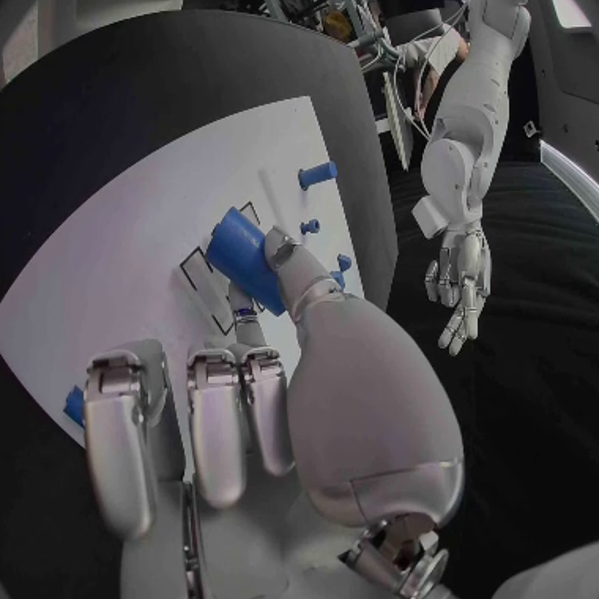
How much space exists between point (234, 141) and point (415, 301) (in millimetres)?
1003

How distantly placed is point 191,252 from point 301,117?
22.6 centimetres

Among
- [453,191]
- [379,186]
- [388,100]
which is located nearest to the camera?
[453,191]

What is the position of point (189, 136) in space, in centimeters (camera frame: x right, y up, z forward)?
(-8.8, 10.8, 14.1)

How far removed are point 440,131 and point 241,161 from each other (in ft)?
1.070

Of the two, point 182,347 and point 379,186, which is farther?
point 379,186

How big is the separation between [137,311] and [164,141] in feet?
0.338

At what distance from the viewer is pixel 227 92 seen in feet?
0.547

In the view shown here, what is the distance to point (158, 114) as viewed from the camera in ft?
0.390

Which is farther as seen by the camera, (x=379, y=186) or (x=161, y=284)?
(x=379, y=186)

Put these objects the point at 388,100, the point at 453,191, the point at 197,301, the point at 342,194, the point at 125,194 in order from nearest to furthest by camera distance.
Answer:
the point at 125,194
the point at 197,301
the point at 453,191
the point at 342,194
the point at 388,100

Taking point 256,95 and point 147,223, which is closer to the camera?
point 147,223

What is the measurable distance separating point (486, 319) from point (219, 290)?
3.360ft

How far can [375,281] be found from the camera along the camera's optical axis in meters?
0.505

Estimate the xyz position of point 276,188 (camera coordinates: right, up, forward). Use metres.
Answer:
(-0.024, 0.095, 0.214)

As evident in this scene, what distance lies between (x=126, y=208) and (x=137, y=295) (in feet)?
0.155

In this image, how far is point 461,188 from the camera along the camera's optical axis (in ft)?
0.744

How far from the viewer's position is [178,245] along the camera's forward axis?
0.453ft

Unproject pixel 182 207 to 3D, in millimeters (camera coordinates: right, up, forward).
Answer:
(-87, 57, 139)

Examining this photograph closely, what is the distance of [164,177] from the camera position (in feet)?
0.418

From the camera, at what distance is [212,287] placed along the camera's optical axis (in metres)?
0.151

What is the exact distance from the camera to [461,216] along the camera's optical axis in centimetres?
24.5

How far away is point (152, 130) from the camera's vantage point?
0.117 metres
